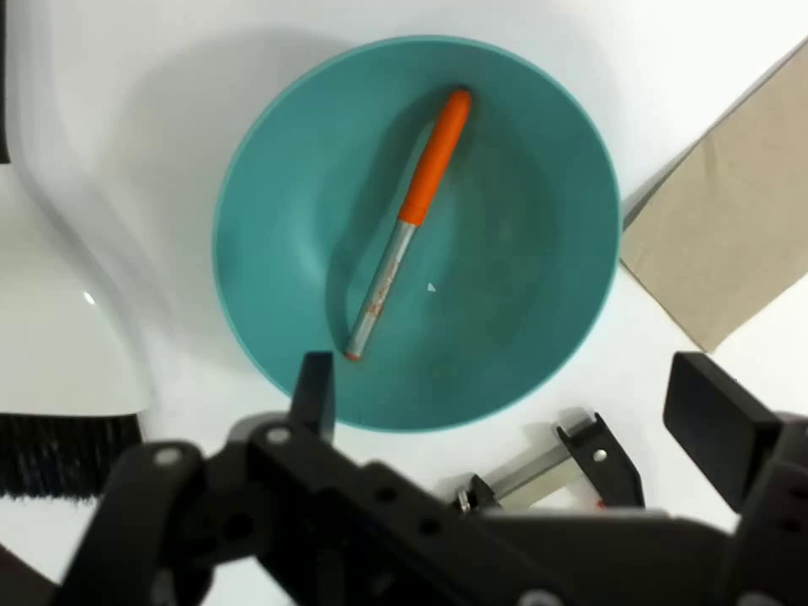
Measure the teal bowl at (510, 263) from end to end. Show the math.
Real size ≈ 17.0 cm
Edge pixels: (215, 233), (619, 233)
Size in pixels = 619 - 215 = 404 px
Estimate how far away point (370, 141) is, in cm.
29.8
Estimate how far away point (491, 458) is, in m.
0.39
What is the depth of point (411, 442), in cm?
37.4
